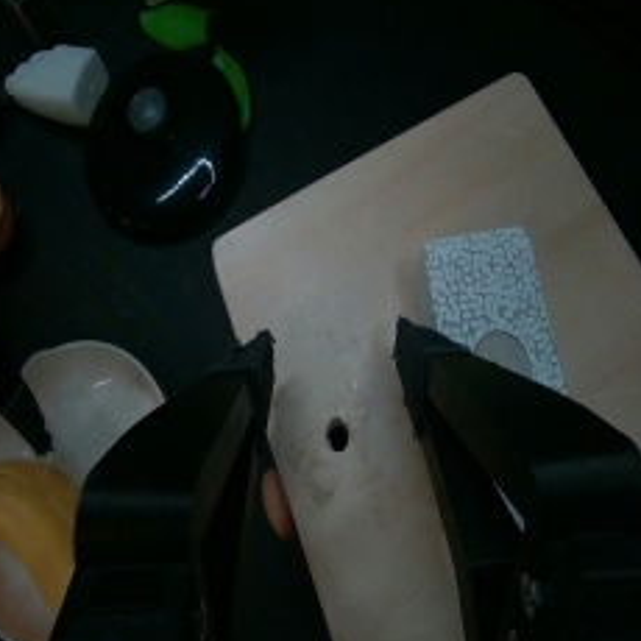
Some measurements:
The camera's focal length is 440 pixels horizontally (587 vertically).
[request] Could you estimate how far the dark round lid is from the camera in centimetres?
[reply] 29.2 centimeters.
[request] Please work out how wide the dark round lid is. In centimetres, please.
[reply] 10.8 centimeters.
